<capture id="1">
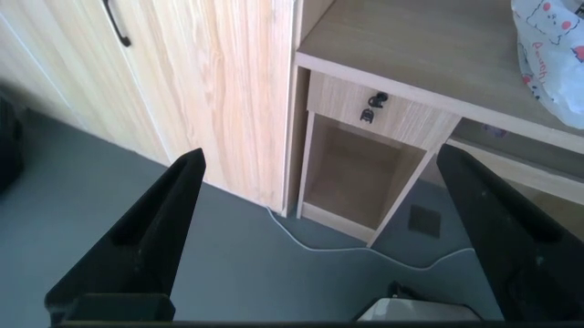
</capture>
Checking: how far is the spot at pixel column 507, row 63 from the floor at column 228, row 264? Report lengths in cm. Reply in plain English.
They're about 88.9 centimetres apart.

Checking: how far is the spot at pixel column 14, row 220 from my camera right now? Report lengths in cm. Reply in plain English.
I'd say 102.6 centimetres.

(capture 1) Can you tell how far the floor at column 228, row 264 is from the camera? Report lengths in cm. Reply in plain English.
I'd say 97.5 centimetres.

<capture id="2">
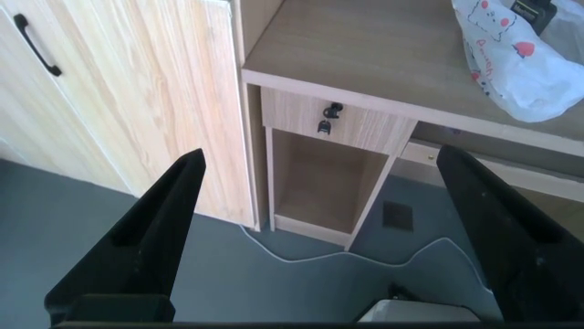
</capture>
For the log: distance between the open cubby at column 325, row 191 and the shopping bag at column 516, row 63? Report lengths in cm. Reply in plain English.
~65.3 centimetres

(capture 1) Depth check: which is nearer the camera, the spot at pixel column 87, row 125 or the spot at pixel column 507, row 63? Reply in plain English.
The spot at pixel column 507, row 63 is closer to the camera.

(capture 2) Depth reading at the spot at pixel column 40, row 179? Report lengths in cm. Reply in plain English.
The spot at pixel column 40, row 179 sits about 112.4 centimetres away.

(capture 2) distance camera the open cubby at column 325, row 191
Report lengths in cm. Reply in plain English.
It's about 101.1 centimetres away.

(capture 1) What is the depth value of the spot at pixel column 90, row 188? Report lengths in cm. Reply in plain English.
I'd say 110.7 centimetres.

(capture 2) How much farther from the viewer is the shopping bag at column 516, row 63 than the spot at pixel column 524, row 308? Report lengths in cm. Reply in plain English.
Roughly 35.3 centimetres.

